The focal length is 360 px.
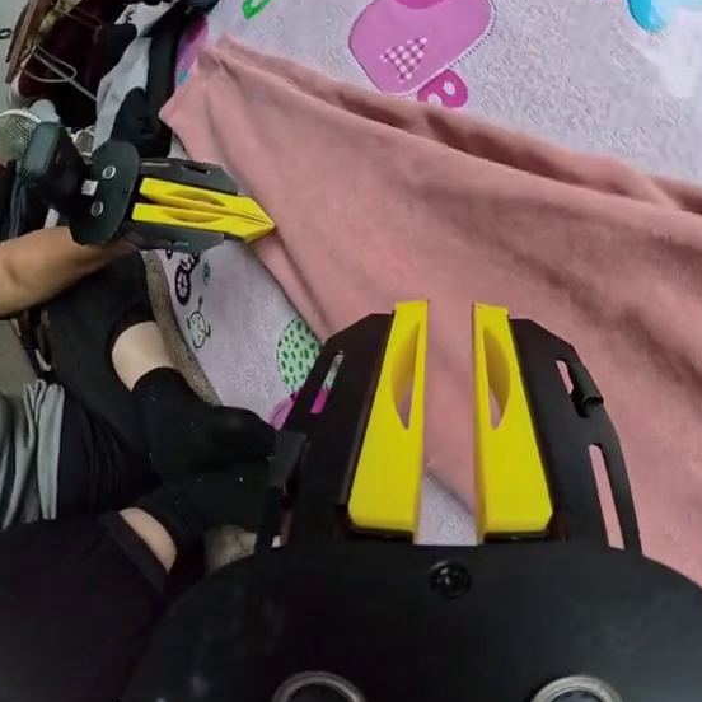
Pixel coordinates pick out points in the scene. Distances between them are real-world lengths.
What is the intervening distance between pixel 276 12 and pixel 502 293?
498 millimetres

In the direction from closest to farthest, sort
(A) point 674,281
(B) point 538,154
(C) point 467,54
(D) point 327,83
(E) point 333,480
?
(E) point 333,480, (A) point 674,281, (B) point 538,154, (C) point 467,54, (D) point 327,83

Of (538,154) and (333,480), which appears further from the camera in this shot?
(538,154)

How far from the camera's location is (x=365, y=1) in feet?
0.88

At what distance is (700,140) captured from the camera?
0.13 meters

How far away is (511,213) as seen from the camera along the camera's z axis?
20.2 cm

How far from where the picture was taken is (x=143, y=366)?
50.9 centimetres

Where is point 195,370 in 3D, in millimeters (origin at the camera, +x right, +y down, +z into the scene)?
(-225, 32, 504)

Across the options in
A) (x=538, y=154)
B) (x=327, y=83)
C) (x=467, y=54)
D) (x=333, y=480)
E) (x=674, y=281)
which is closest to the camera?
(x=333, y=480)

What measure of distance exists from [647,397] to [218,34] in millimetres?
767

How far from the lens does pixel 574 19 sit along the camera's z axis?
0.16 metres

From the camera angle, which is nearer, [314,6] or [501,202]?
[501,202]

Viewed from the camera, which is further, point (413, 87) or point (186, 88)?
point (186, 88)

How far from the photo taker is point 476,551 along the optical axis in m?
0.05

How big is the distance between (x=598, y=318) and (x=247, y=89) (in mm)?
465

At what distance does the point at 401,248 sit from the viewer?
0.848 ft

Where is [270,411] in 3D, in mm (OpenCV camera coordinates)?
(-97, 71, 428)

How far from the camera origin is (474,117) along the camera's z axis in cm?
20.7

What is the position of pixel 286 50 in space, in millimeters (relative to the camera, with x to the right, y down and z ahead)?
(-105, -359, 347)

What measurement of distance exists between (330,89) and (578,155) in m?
0.24

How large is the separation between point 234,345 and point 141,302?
21.5 centimetres

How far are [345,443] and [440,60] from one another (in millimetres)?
315

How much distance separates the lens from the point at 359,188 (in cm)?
27.8
